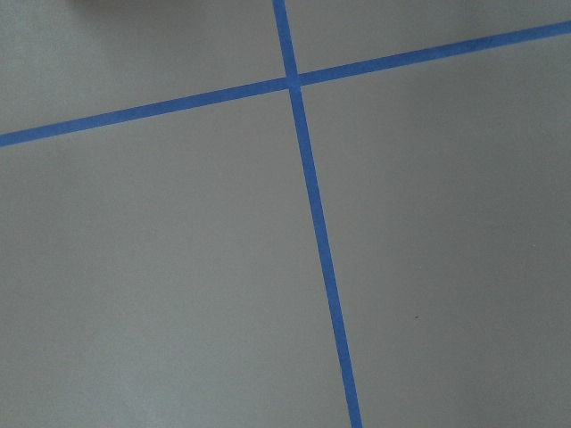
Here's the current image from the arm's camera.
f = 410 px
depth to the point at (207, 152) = 0.35 m.
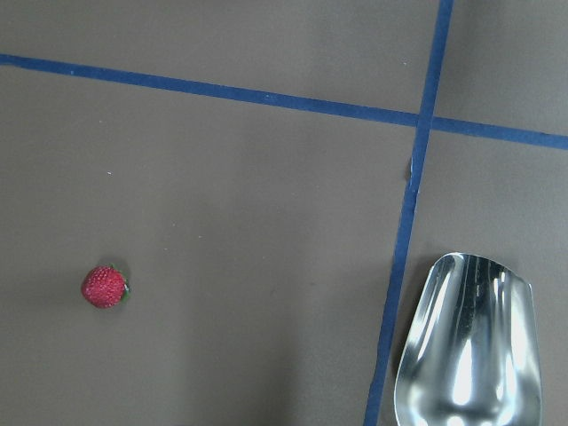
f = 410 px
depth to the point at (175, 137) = 0.33 m.
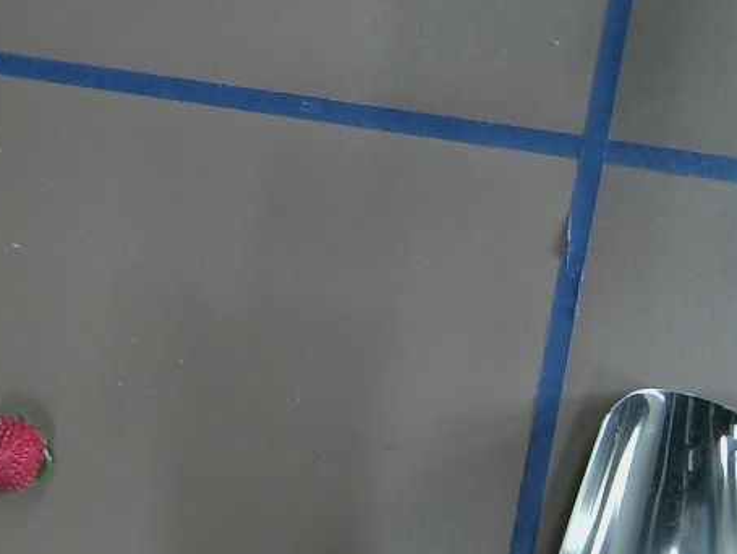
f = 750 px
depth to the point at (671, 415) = 0.30 m.
